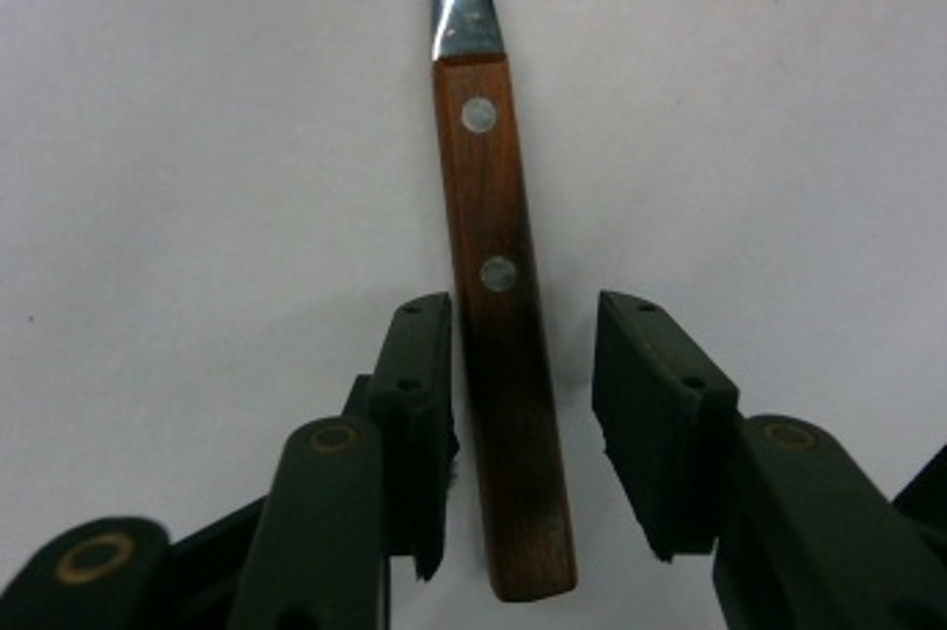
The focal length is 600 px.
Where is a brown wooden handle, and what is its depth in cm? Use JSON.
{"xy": [510, 389], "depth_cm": 10.3}
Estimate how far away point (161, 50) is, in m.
0.104
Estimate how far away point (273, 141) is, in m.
0.108
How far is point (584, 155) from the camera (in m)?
0.112
